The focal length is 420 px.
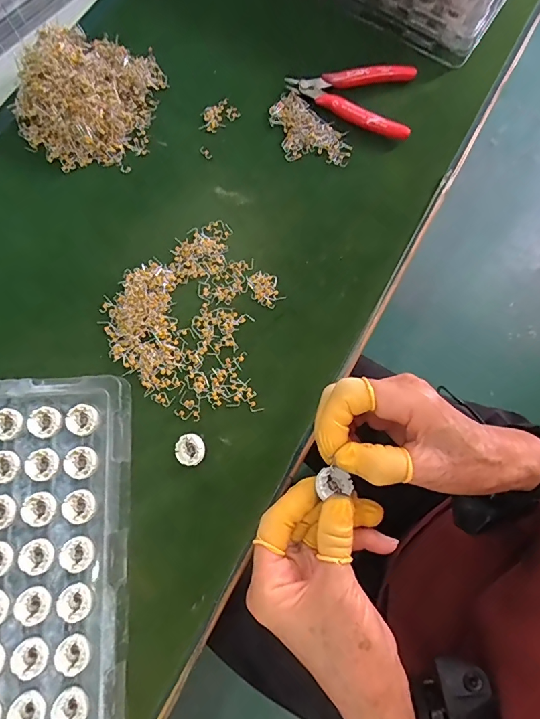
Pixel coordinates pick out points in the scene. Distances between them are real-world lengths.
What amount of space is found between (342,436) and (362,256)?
0.186 metres

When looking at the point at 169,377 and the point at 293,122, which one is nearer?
the point at 169,377

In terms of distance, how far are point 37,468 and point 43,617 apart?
0.327ft

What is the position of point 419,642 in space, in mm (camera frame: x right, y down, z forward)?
(124, 234, 351)

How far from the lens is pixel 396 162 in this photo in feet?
1.332

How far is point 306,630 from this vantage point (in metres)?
0.231

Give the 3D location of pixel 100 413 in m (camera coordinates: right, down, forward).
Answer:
(-0.129, 0.041, 0.322)

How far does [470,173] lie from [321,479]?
127.4 cm

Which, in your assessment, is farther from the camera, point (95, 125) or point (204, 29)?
point (204, 29)

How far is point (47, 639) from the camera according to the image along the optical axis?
0.933 ft

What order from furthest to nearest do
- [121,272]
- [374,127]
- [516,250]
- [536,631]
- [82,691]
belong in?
1. [516,250]
2. [374,127]
3. [121,272]
4. [82,691]
5. [536,631]

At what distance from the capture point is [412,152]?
0.410 meters

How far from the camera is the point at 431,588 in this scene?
0.392 m

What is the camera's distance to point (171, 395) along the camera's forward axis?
33.8cm

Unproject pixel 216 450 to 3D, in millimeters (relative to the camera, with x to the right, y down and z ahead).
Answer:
(-42, 70, 329)

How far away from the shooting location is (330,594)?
0.233 meters

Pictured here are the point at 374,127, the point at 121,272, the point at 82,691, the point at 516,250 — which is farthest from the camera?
the point at 516,250

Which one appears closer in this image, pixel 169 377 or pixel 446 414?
pixel 446 414

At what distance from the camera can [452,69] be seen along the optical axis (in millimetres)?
428

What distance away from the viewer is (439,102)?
0.424 meters

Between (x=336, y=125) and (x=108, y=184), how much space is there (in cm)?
21.8

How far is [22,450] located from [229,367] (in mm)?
165

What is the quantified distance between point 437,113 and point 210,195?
0.244m
